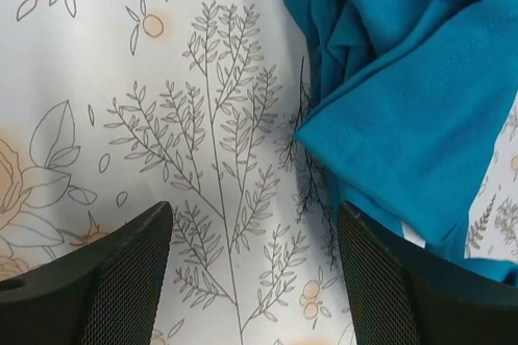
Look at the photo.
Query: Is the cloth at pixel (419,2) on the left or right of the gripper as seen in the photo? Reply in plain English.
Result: For alignment with the cloth at pixel (419,2), the direction of travel is right.
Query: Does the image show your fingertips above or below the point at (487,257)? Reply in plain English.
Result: In the image, the fingertips are above the point at (487,257).
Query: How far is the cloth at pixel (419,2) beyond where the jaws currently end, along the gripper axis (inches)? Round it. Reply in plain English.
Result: Projected onto the approach axis, the distance from the fingertips to the cloth at pixel (419,2) comes to 2 inches.
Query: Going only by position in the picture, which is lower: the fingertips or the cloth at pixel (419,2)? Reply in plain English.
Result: The fingertips are lower in the picture.
